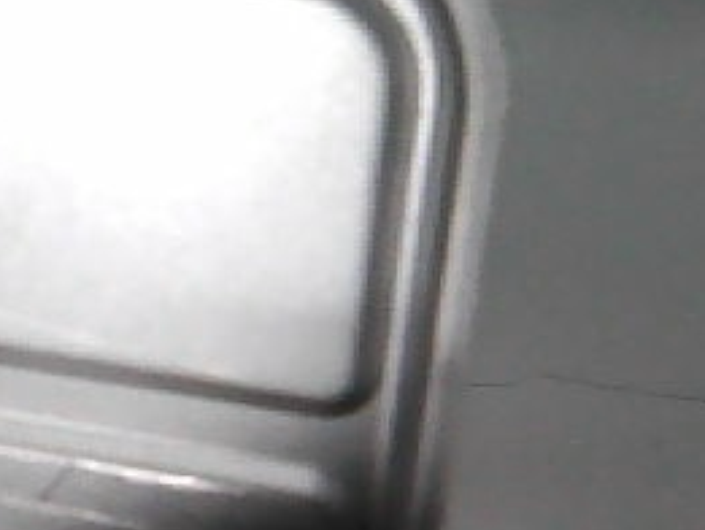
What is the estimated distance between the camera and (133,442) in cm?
11.5

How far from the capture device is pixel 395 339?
11.6cm

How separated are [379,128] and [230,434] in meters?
0.029

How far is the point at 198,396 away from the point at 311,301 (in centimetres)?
1.3

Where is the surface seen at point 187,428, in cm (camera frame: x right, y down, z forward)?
(-1.4, 1.4, 11.5)

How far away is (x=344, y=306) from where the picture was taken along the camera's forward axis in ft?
0.382

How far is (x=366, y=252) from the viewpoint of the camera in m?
0.115

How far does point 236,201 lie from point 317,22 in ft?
0.054

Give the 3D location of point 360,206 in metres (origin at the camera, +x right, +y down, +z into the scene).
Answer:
(0.001, -0.005, 0.114)

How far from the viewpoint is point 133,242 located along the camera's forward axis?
0.117 metres

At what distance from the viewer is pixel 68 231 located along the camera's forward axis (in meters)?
0.118

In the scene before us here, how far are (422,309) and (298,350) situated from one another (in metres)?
0.012

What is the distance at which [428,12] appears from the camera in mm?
107

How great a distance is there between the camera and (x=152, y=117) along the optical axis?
0.377 ft

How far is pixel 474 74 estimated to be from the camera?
0.108 m

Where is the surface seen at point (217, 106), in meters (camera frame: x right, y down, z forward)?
(-0.011, -0.013, 0.113)

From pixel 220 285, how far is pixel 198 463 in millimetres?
16
